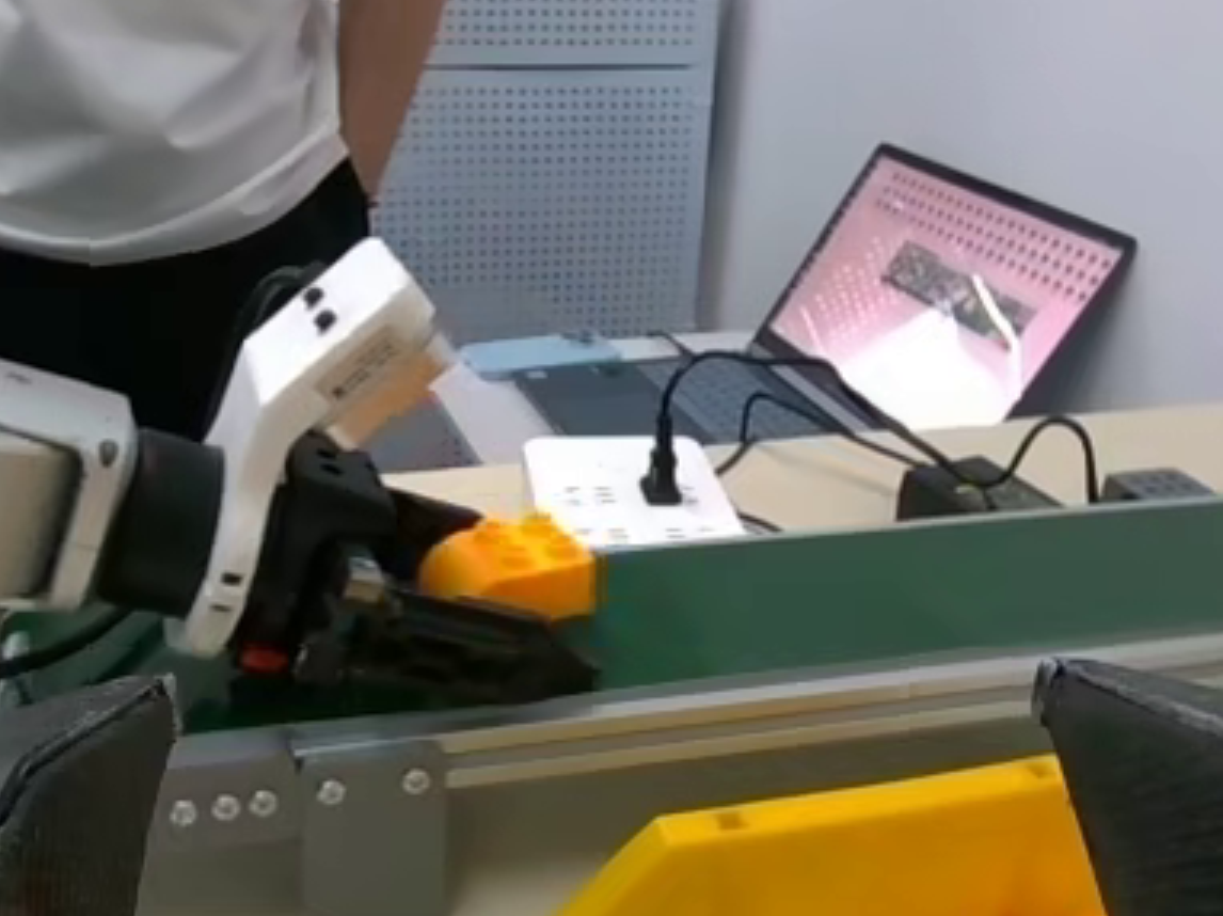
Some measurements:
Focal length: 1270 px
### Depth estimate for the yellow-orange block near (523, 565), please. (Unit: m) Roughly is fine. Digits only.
0.36

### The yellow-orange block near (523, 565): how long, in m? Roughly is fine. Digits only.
0.05

